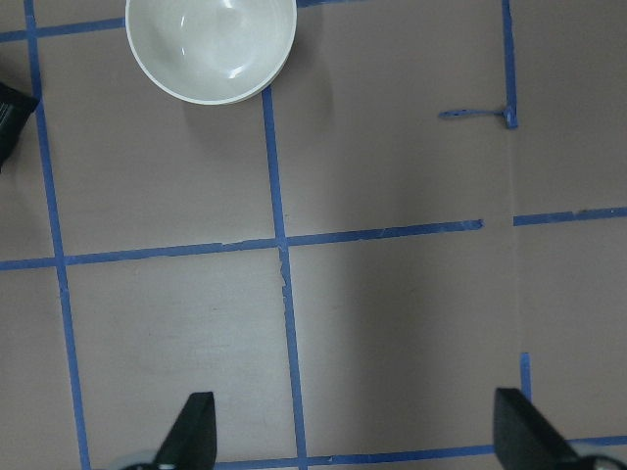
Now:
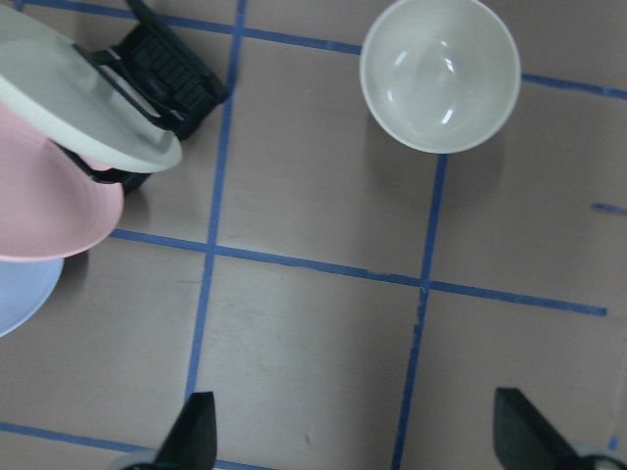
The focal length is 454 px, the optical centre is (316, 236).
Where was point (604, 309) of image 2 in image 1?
[480, 221]
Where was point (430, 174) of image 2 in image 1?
[259, 128]
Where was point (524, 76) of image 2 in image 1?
out of view
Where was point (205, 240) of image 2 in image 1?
[52, 254]
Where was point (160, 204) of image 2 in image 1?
[0, 228]
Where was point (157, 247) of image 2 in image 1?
[9, 272]
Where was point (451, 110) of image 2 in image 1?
[253, 51]
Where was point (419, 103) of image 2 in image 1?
[224, 56]
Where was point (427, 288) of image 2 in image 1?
[285, 246]
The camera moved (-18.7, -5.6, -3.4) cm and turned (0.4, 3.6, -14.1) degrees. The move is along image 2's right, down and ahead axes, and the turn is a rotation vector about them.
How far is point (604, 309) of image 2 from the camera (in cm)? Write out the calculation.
In image 1: (480, 221)
Lens distortion: small
With the camera's turn undone = (480, 221) rotated by (-0.4, -3.6, 14.1) degrees = (447, 261)
Shift in x = 447 - 604 = -157 px
Pixels from centre = 447 - 316 = 131 px
Depth = (focal length × move right - pixels from centre × move ahead) / shift = (454 × (-18.7) - 131 × (-3.4)) / (-157) = (-8489.8 - (-445.4)) / (-157) = -8044.4 / (-157) = 51.2 cm
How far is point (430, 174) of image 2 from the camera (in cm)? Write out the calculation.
In image 1: (259, 128)
Lens distortion: small
With the camera's turn undone = (259, 128) rotated by (-0.4, -3.6, 14.1) degrees = (258, 116)
Shift in x = 258 - 430 = -172 px
Pixels from centre = 258 - 316 = -58 px
Depth = (focal length × move right - pixels from centre × move ahead) / shift = (454 × (-18.7) - (-58) × (-3.4)) / (-172) = (-8489.8 - 197.2) / (-172) = -8687 / (-172) = 50.5 cm
